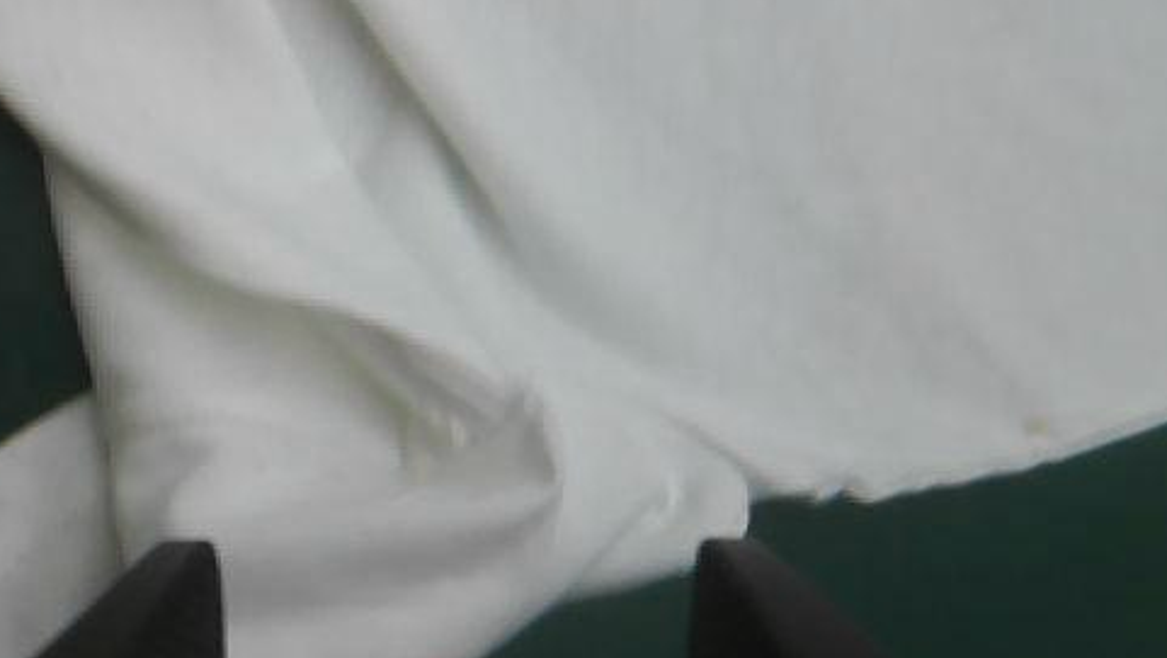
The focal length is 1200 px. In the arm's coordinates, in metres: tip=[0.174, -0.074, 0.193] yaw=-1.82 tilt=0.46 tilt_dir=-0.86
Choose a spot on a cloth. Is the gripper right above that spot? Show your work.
Cloth: pixel (566, 173)
Where the gripper would land: (292, 476)
Gap right in the image ≈ 0.062 m
Gap up in the image ≈ 0.062 m
Image right, in the arm's axes = (cos(yaw), sin(yaw)) = (cos(-1.82), sin(-1.82)) = (-0.247, -0.969)
Image up, in the arm's axes = (-sin(yaw), cos(yaw)) = (0.969, -0.247)
Move = gap right * image right + gap up * image up = 0.062 * (-0.247, -0.969) + 0.062 * (0.969, -0.247) = (0.045, -0.075) m
Goal = tip + move = (0.174, -0.074) + (0.045, -0.075) = (0.219, -0.149) m
Length of the move = sqrt(0.045^2 + (-0.075)^2) = 0.087 m
Lined up (within 0.02 m)? 0.087 >= 0.02, so no
